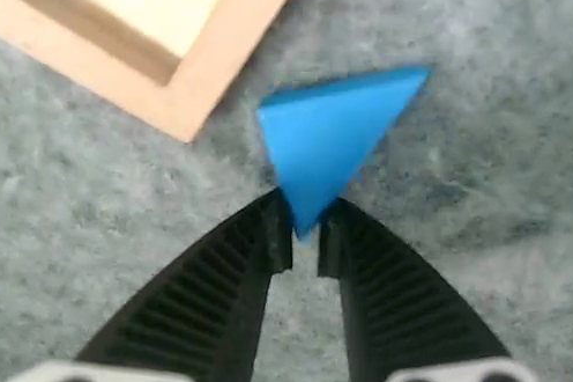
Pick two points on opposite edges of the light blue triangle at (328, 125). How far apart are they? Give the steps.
Actual span: about 2.3 cm
Edge pixels: (280, 88), (366, 154)
Apparent span = sqrt((366 - 280)^2 + (154 - 88)^2) = 108 px
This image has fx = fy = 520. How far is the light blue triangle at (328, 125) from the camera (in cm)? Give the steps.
Distance = focal length * actual span / apparent span = 520 * 2.3 / 108 = 11.1 cm
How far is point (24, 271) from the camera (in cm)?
14.1
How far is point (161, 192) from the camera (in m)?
0.125
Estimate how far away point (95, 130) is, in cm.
11.8
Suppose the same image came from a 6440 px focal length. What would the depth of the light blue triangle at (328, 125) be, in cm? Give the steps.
Distance = focal length * actual span / apparent span = 6440 * 2.3 / 108 = 137.1 cm
